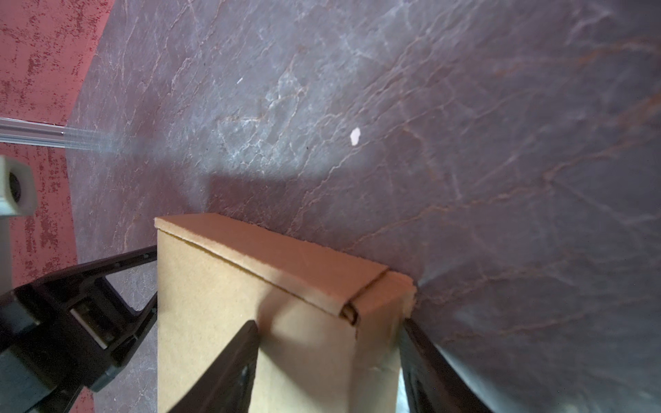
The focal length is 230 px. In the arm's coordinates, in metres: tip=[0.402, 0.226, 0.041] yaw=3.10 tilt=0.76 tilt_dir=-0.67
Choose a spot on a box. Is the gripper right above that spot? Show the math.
Box: pixel (329, 304)
Spot straight below the gripper: (323, 332)
Gap right in the image ≈ 0.014 m
Gap up in the image ≈ 0.021 m
Image right, in the arm's axes = (cos(yaw), sin(yaw)) = (cos(3.10), sin(3.10)) = (-0.999, 0.042)
Image up, in the arm's axes = (-sin(yaw), cos(yaw)) = (-0.042, -0.999)
Move = gap right · image right + gap up · image up = 0.014 · (-0.999, 0.042) + 0.021 · (-0.042, -0.999) = (-0.015, -0.020) m
Goal = tip + move = (0.402, 0.226) + (-0.015, -0.020) = (0.387, 0.206) m
Distance to move = √((-0.015)² + (-0.020)²) = 0.025 m
Lined up (within 0.02 m)? 0.025 ≥ 0.02, so no
